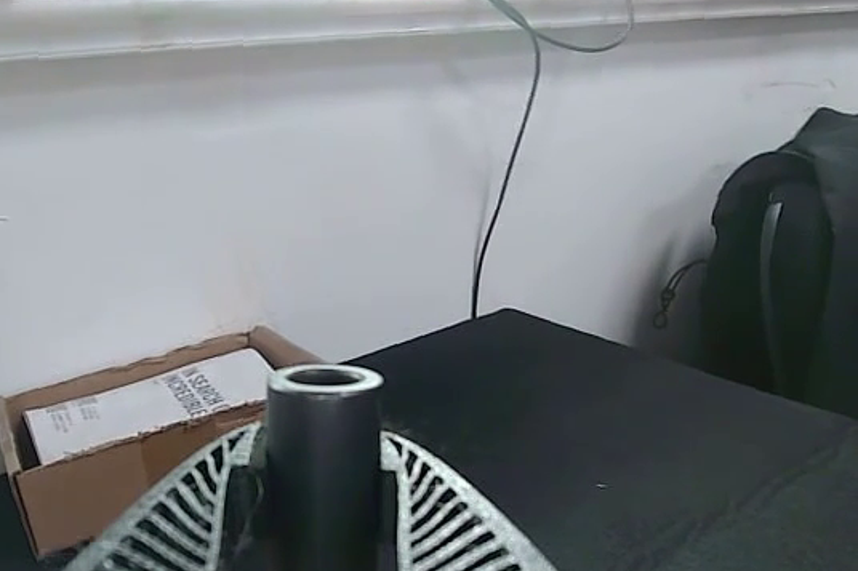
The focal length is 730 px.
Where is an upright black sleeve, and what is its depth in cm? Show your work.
Position in the image: (325, 483)
Opposite edges: (263, 481), (380, 484)
Size in pixels = √((380 - 263)² + (484 - 481)²) = 117 px
Actual size ≈ 2.0 cm
Depth = focal length × actual size / size in pixels = 730 × 2.0 / 117 = 12.5 cm
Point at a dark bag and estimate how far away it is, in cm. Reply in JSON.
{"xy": [786, 259], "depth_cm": 65.6}
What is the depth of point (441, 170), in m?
0.608
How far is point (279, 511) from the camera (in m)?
0.122
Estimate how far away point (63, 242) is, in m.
0.465
